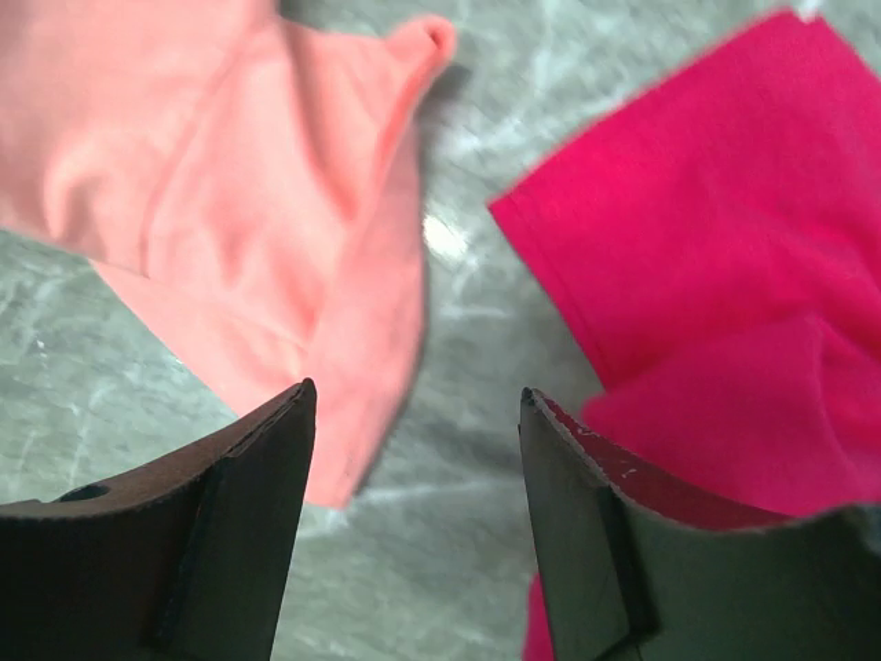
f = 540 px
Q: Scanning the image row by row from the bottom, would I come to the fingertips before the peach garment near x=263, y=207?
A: Yes.
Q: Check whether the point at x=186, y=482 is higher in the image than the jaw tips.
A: No.
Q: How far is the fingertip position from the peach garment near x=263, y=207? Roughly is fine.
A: I estimate 11 cm.
